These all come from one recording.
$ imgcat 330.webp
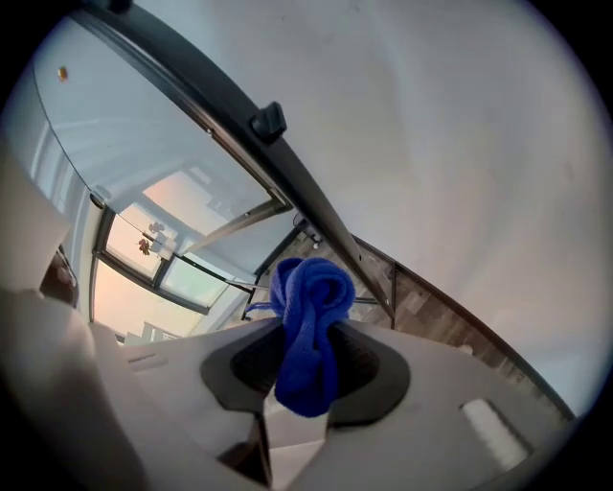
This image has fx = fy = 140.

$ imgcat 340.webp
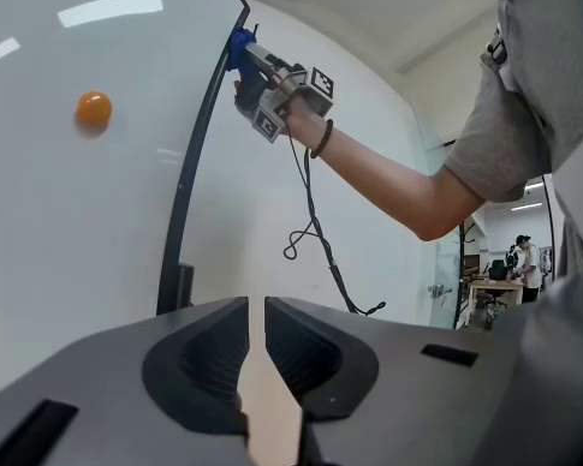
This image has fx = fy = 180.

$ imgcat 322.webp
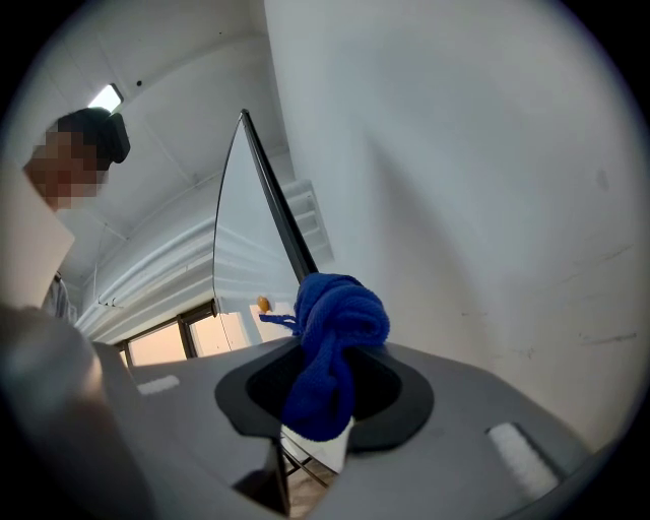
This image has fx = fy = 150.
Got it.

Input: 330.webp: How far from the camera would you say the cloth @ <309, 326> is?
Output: 3.3 in
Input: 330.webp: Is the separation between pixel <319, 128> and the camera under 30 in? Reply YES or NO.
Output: YES
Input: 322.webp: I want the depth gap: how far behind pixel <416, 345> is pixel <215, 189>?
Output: 40.7 in
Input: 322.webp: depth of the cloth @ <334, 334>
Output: 3.7 in
